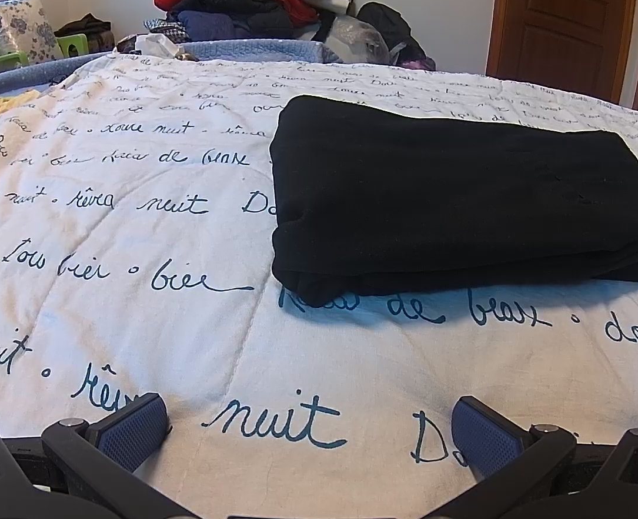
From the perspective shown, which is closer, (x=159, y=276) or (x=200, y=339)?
(x=200, y=339)

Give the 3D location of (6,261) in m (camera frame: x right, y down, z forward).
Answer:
(-0.178, -0.003, 0.207)

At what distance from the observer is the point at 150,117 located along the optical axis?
0.402 m

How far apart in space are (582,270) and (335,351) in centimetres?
13.4

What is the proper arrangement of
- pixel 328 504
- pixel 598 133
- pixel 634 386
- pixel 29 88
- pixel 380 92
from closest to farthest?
1. pixel 328 504
2. pixel 634 386
3. pixel 598 133
4. pixel 380 92
5. pixel 29 88

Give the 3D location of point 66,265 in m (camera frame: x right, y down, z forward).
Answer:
(-0.134, 0.001, 0.207)

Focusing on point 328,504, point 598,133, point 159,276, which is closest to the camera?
point 328,504

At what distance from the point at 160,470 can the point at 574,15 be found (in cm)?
295.3

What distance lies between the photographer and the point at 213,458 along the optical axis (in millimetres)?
129

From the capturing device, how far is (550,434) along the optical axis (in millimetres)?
88

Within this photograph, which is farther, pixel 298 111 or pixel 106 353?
pixel 298 111

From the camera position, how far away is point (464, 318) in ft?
0.596

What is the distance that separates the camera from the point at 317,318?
0.596ft

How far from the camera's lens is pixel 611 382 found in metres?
0.151

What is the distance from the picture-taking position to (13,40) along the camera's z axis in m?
1.761

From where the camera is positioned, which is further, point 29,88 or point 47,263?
point 29,88

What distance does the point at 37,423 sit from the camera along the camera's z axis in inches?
5.14

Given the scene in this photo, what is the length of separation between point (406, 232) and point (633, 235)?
0.129 m

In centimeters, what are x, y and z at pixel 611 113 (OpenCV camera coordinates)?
(48.7, -25.6, 59.3)

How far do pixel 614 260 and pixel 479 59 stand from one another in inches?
103.64

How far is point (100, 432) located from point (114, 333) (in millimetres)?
81

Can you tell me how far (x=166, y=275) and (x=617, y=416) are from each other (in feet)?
0.691

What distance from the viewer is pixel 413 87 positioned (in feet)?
1.834
